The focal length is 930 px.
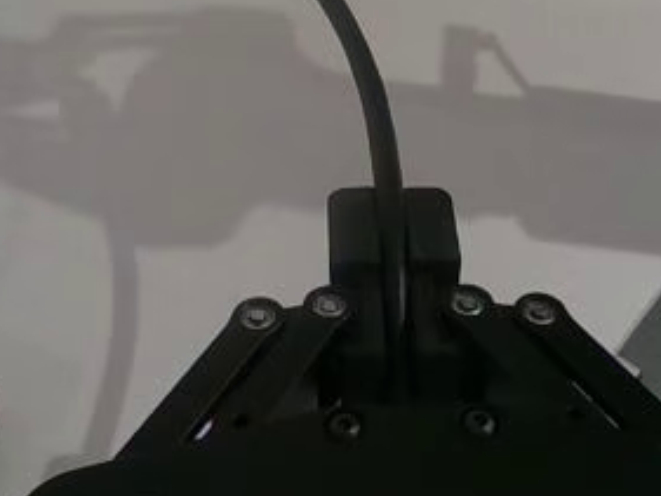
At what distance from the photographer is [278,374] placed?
13.0 centimetres

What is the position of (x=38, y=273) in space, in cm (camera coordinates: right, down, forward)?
(-8.3, 0.7, 26.9)

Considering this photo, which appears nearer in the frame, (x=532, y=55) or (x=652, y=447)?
(x=652, y=447)

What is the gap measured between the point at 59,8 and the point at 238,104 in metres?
0.079

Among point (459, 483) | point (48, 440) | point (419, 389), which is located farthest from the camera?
point (48, 440)

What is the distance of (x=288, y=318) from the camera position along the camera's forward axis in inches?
5.57

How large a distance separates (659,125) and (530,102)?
0.044 meters

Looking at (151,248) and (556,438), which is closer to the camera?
(556,438)

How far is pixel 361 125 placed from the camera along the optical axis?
0.299m

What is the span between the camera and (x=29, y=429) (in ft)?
0.814

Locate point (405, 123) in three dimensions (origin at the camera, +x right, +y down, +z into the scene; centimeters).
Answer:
(2.5, -4.1, 30.1)

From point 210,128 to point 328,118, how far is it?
0.038m

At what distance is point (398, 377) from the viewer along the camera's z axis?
0.145 meters

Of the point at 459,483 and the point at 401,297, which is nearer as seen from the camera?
the point at 459,483

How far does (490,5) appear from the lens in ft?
1.093

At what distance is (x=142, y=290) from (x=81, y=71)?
8.9 cm

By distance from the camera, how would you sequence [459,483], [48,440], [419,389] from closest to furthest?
[459,483] → [419,389] → [48,440]

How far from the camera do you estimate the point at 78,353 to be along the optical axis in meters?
0.256

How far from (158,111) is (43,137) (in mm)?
37

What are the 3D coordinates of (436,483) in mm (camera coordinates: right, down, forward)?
(11, 24, 100)

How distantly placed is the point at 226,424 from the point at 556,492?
0.042 metres

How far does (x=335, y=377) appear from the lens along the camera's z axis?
0.142 metres

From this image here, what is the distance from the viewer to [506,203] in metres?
0.285
